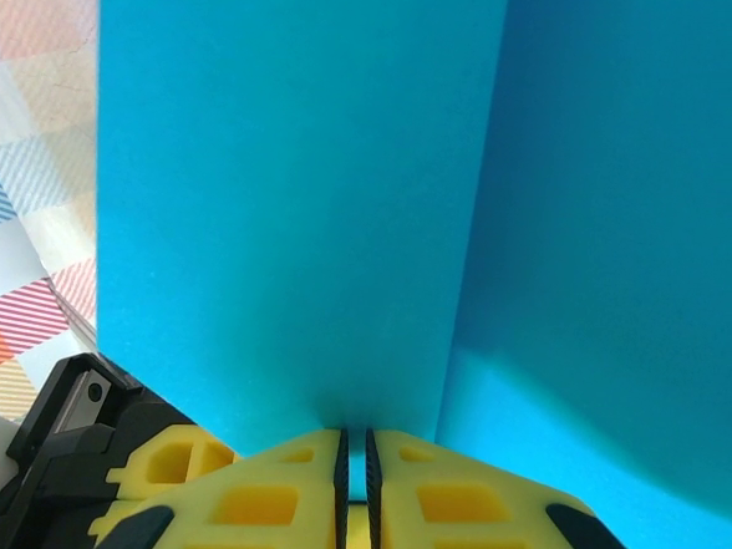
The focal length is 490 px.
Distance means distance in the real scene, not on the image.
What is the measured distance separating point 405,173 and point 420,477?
0.043 meters

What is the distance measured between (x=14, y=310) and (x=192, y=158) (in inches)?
27.80

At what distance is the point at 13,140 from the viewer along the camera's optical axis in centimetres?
37.0

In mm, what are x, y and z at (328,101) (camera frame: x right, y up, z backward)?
(-5, 23, -66)

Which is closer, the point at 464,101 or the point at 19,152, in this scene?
the point at 464,101

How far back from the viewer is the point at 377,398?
0.084m

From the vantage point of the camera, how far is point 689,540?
8.8 centimetres

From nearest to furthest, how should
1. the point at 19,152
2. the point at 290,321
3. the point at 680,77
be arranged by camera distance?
1. the point at 680,77
2. the point at 290,321
3. the point at 19,152

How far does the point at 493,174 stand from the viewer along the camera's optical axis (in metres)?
0.075

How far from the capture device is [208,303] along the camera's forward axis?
79 mm

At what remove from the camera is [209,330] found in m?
0.081

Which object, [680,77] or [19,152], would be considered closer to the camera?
[680,77]

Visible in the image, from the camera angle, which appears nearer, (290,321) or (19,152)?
(290,321)

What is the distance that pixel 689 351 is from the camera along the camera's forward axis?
0.234 feet

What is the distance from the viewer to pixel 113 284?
0.258ft

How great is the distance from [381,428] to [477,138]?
53 mm

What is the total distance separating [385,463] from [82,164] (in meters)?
0.258

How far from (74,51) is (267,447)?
188mm

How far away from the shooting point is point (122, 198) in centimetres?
7.3

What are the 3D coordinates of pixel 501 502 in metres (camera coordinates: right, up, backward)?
(0.018, -0.030, -0.065)

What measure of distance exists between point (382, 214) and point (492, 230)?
19 mm

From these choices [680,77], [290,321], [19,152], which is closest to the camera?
[680,77]

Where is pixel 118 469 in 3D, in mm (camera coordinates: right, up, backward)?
(-61, -48, -118)
